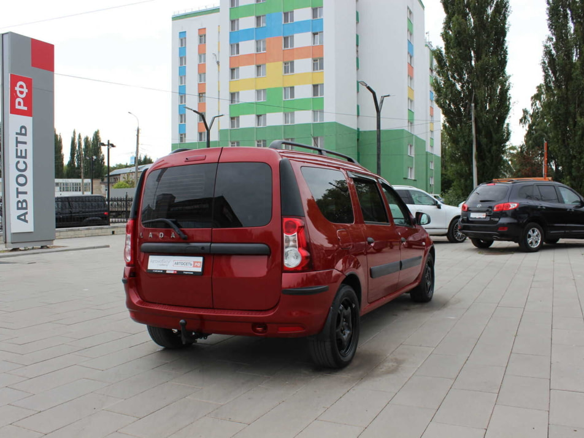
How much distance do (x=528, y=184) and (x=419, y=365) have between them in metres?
10.2

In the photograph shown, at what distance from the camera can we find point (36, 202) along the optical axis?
15113 mm

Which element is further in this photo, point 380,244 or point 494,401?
point 380,244

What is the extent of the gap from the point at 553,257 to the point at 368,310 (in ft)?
28.8

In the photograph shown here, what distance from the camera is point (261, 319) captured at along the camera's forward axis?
3852mm

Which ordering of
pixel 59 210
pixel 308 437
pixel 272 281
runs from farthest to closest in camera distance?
pixel 59 210 > pixel 272 281 > pixel 308 437

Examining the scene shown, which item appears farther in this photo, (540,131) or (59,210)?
(540,131)

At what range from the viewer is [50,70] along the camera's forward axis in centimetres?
1561

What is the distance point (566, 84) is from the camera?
85.7 ft

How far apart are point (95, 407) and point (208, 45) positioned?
52872 mm

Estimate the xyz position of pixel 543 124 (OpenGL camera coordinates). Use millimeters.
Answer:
(21828, 8162, -44988)

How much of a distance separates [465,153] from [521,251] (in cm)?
1810

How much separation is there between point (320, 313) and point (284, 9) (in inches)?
1652

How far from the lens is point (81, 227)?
2211 centimetres

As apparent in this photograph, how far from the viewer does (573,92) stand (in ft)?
83.9

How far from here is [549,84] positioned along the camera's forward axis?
26.9 metres

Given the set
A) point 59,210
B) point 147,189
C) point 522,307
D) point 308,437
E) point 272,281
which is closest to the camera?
point 308,437

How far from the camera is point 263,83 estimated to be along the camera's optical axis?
143 ft

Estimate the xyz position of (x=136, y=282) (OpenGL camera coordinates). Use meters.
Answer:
(-1.34, -0.55, -4.46)

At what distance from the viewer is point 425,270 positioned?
22.5ft

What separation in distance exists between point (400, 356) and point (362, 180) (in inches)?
70.9

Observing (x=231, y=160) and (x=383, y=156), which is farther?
(x=383, y=156)

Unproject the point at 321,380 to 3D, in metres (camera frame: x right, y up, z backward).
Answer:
(0.22, -1.24, -3.97)
